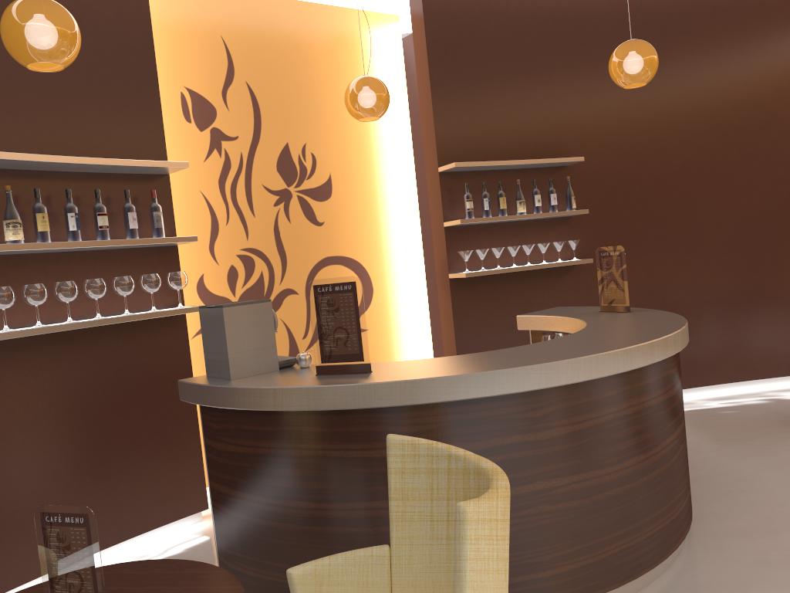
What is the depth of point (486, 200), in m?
5.567
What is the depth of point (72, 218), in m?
3.673
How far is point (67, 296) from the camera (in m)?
3.600
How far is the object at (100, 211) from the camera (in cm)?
383.3
